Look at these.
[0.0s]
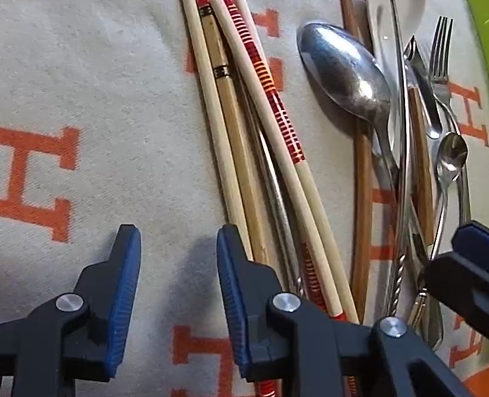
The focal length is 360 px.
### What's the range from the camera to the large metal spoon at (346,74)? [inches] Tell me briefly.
Maybe 6.1 inches.

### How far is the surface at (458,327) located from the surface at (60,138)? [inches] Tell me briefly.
Roughly 9.5 inches in a straight line.

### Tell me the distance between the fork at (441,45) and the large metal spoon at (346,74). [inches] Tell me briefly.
3.6 inches

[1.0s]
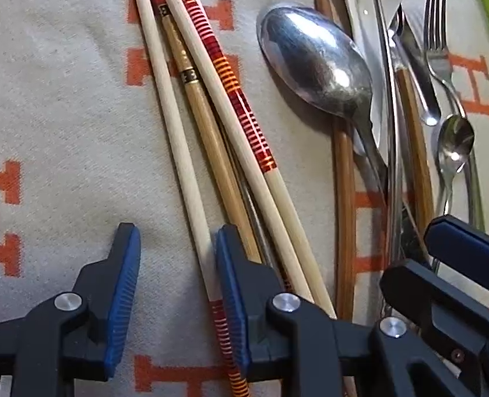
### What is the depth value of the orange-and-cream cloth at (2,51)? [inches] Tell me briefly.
Close to 4.3 inches.

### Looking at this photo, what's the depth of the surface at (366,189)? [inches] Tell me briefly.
Maybe 5.8 inches.

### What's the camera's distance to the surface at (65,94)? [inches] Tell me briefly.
Around 4.6 inches.

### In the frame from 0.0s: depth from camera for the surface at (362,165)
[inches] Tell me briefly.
I'd say 6.4 inches.

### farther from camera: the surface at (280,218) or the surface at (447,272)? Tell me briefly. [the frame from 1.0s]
That would be the surface at (447,272).

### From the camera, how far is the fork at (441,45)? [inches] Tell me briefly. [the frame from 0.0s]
That's 7.4 inches.

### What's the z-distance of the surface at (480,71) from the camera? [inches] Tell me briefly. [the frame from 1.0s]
That's 7.0 inches.

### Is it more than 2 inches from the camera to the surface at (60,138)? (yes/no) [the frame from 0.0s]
yes

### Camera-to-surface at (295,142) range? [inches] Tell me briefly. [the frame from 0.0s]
I'd estimate 5.6 inches.

